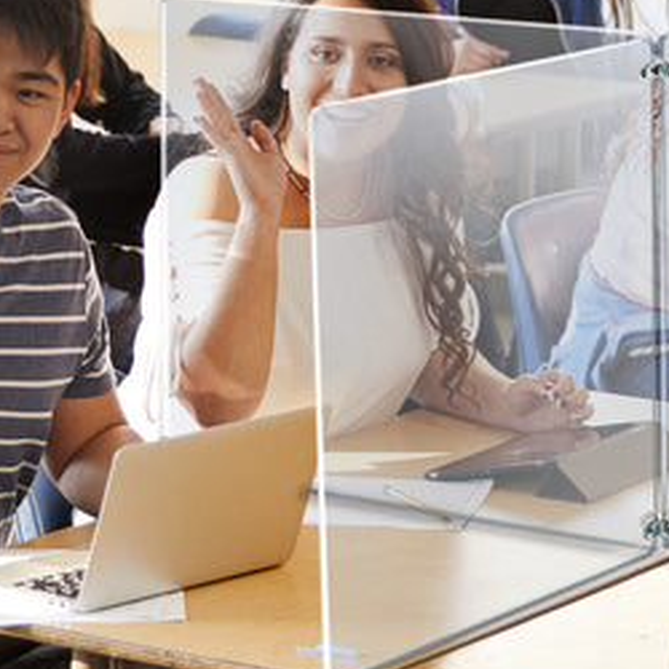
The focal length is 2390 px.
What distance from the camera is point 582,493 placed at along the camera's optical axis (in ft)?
8.47

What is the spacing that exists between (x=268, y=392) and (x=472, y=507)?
0.34m

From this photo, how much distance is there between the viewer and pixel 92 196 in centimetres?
354

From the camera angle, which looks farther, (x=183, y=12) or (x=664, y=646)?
(x=183, y=12)

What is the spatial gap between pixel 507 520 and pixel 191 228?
1.73 feet

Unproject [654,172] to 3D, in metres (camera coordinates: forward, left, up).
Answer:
(2.62, -0.35, 0.18)

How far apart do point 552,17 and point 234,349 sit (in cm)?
193

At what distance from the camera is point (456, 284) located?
7.93 feet

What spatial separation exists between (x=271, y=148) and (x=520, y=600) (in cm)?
60

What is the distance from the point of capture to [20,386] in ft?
8.38

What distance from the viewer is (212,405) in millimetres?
2759

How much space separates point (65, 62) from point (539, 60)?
1.63ft

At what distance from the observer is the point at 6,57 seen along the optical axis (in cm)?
248

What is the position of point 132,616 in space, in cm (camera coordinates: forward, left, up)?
(235, 20, -28)

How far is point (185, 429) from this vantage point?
279cm

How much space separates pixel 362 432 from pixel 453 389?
0.51 ft

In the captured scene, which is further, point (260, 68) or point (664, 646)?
point (260, 68)

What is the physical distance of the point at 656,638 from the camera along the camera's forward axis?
232 cm

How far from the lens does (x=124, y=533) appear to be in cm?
235

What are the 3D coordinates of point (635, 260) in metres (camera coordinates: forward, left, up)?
(2.63, -0.33, 0.08)
